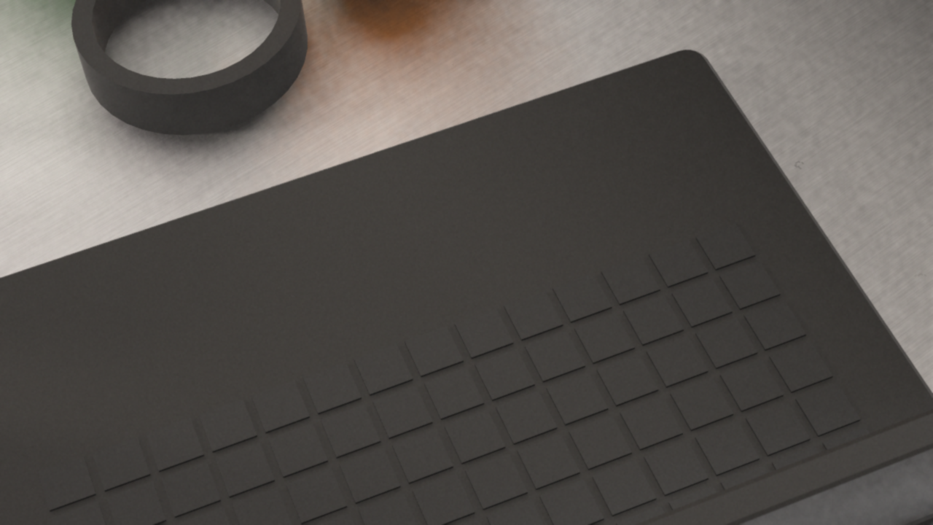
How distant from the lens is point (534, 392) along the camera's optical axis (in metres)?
0.62

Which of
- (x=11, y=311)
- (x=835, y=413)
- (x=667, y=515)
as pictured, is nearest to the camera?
(x=667, y=515)

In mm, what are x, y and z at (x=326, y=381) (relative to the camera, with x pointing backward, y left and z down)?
(-625, 49, 41)

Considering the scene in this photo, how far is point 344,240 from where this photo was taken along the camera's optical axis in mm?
663

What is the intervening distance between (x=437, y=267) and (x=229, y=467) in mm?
108

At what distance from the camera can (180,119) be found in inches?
27.79

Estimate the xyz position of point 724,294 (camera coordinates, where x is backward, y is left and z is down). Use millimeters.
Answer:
(-641, -92, 12)

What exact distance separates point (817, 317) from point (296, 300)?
0.609 ft

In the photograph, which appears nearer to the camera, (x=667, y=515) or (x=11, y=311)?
(x=667, y=515)

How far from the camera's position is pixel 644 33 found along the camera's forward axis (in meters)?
0.74

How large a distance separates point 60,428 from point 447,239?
154 millimetres

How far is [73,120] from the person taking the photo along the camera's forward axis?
72.1 cm

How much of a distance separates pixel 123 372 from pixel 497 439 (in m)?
0.14

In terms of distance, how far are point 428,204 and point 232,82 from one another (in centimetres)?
9.4

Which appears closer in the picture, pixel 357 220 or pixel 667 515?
pixel 667 515

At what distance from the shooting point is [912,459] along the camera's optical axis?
0.40 m

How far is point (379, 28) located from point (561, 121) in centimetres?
9.8

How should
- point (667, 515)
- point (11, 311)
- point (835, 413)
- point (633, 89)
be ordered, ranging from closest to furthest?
1. point (667, 515)
2. point (835, 413)
3. point (11, 311)
4. point (633, 89)

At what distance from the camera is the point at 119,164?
706mm

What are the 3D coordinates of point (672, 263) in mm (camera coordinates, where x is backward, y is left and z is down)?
(-649, -74, 0)

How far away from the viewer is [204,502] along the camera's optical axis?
0.60m

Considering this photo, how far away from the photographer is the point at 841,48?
72.6cm
